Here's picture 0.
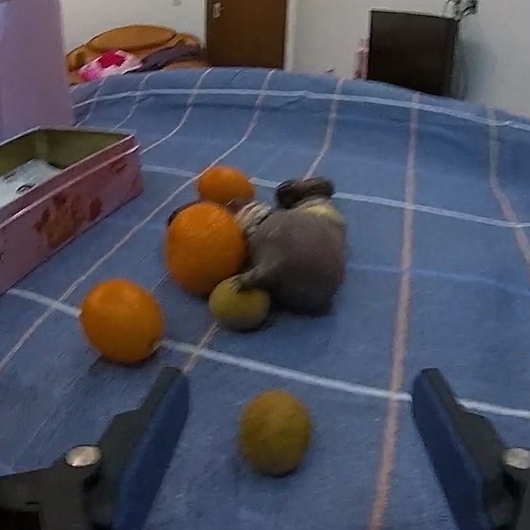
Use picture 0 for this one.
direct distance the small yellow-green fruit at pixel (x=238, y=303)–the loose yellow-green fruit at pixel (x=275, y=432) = 7.2cm
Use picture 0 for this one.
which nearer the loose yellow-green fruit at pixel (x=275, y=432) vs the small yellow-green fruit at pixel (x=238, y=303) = the loose yellow-green fruit
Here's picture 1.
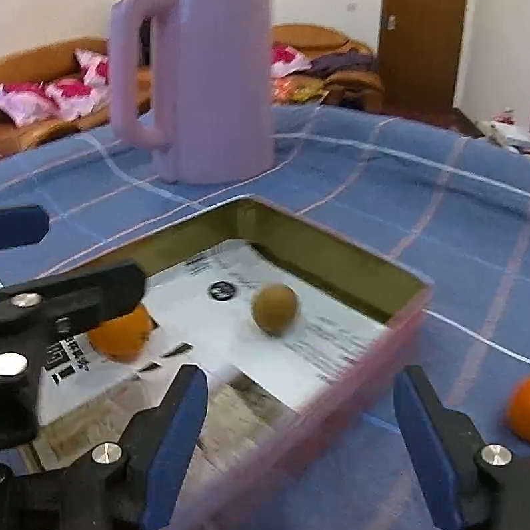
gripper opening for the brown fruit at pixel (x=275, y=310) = 2.9cm
